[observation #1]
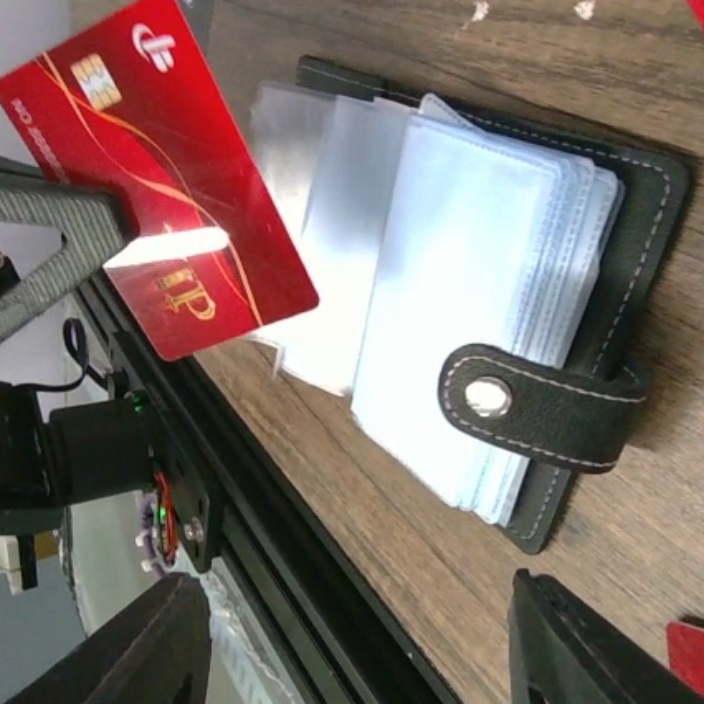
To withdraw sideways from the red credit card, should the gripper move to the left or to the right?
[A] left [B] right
B
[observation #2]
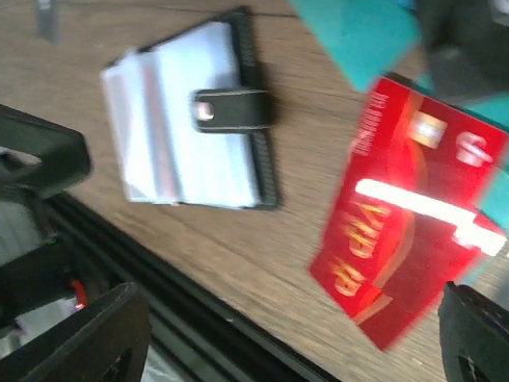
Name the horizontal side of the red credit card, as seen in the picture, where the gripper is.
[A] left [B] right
A
